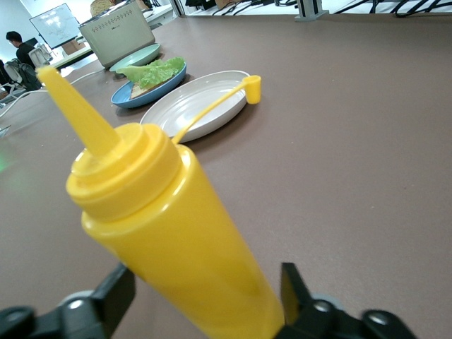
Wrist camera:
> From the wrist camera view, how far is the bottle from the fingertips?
It's 0.100 m.
